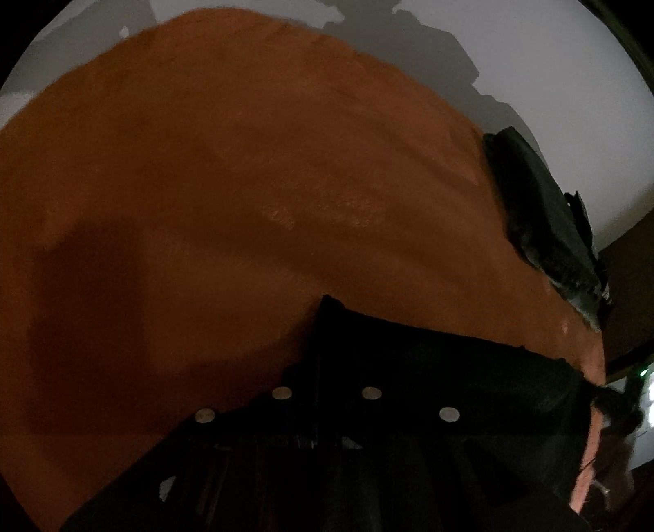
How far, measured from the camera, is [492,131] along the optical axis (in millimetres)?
560

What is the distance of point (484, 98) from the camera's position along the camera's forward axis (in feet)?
1.622

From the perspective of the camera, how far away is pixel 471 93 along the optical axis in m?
0.500

